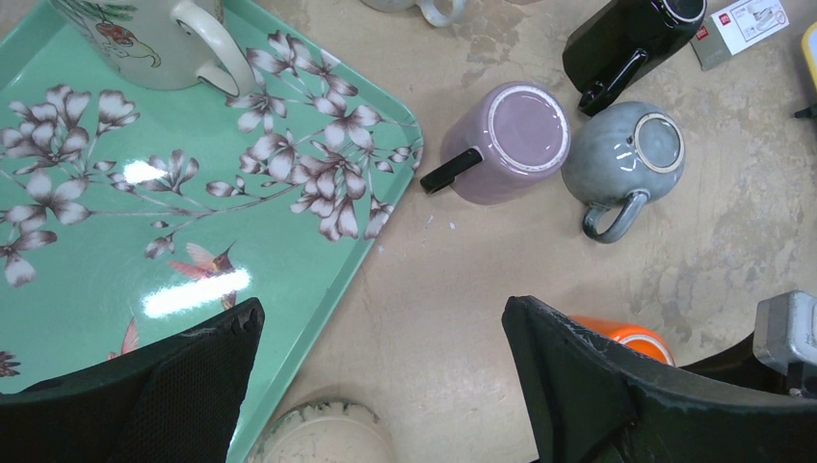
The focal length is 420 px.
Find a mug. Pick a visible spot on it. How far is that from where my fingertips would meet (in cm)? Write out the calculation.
Where the fingertips would meet: pixel (392, 305), depth ≈ 14.8 cm
Mug: pixel (506, 145), depth ≈ 31.6 cm
Forward = object depth - fingertip depth = 31.6 - 14.8 = 16.8 cm
Right of the fingertips ≈ 7.8 cm
Down from the fingertips ≈ -9.4 cm
Total distance = √(forward² + right² + down²) = √(16.8² + 7.8² + (-9.4)²) = 20.8 cm
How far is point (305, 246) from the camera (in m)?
0.35
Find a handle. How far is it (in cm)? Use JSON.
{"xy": [233, 62], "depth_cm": 26.5}
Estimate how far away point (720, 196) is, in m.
0.48
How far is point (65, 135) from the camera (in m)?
0.31
